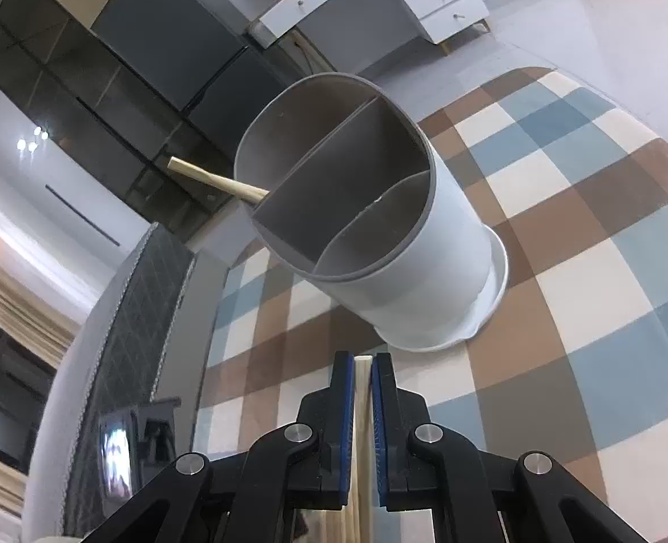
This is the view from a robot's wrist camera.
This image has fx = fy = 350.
Query: Range to point column 425, row 241?
Result: about 17 centimeters
Query: What's the extra depth of point column 234, row 143 beyond point column 439, row 88?
Result: about 40 centimeters
Query: Check: point column 163, row 187 nearer than 100 centimeters to camera? Answer yes or no.
Result: no
Query: i need the depth for point column 430, row 7
Result: about 122 centimeters
